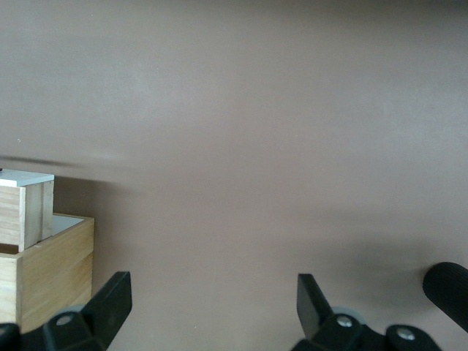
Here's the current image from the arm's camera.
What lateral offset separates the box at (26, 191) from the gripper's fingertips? left: 29.8 centimetres
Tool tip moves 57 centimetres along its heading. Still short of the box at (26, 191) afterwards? nope
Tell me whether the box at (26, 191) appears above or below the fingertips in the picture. above
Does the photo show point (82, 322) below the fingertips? yep
